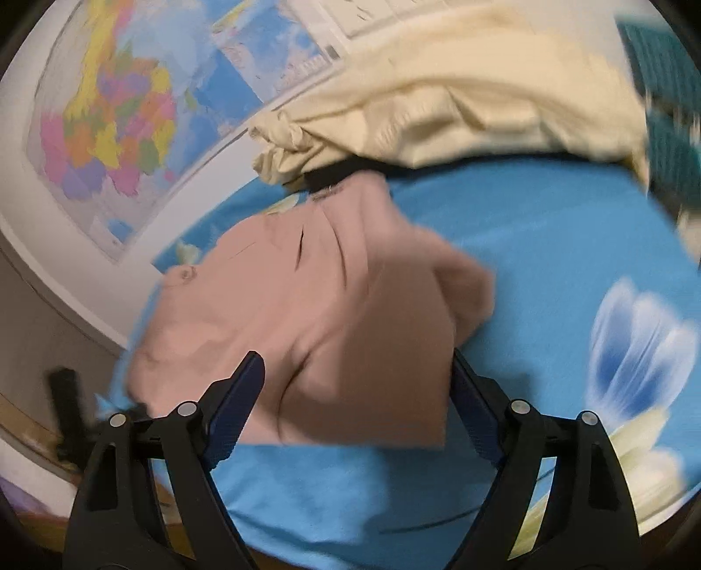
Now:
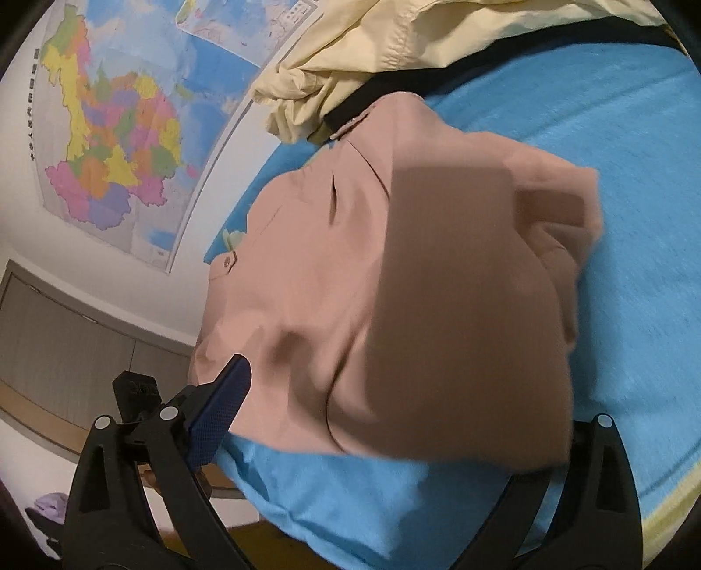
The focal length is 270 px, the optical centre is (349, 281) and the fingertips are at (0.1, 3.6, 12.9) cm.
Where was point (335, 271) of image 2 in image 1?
[291, 309]
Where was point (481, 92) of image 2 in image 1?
[435, 191]
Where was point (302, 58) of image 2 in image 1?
[305, 117]
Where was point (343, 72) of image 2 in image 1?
[334, 144]
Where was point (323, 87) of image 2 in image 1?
[312, 147]
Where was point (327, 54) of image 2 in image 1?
[327, 123]
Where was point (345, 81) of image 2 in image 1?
[331, 150]
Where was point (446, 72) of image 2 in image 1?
[412, 170]
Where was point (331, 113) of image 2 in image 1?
[311, 172]
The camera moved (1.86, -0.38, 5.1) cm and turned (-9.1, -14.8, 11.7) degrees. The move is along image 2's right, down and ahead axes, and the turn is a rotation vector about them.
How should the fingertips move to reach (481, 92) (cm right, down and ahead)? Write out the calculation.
Same point in image 1: (435, 191)
Lens distortion: too large to triangulate
Depth ≈ 16.0 cm
Right of the camera ≈ 10.7 cm
Down from the camera ≈ -15.4 cm
Offset = (right, down, depth) - fingertips = (10.7, -15.4, 16.0) - (0.1, 3.6, 12.9) = (10.6, -19.0, 3.1) cm
Would closing now pinch that exact spot? no
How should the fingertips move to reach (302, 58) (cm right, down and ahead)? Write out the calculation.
Same point in image 1: (305, 117)
Lens distortion: large, but it mostly cancels out here
Without the rotation = (305, 117) rotated by (9.1, 14.8, -11.7) degrees = (334, 64)
Disparity in x = 334 - 302 = 32 px
Pixels from centre = 334 - 349 = -15 px
Depth = (focal length · move right - pixels from centre · move ahead) / disparity = (270 · 1.86 - (-15) · 5.1) / 32 = (502.2 - (-76.5)) / 32 = 578.7 / 32 = 18.1 cm
Right of the camera ≈ -4.3 cm
Down from the camera ≈ -20.5 cm
Offset = (right, down, depth) - fingertips = (-4.3, -20.5, 18.1) - (0.1, 3.6, 12.9) = (-4.4, -24.1, 5.2) cm
Would closing now pinch that exact spot? no
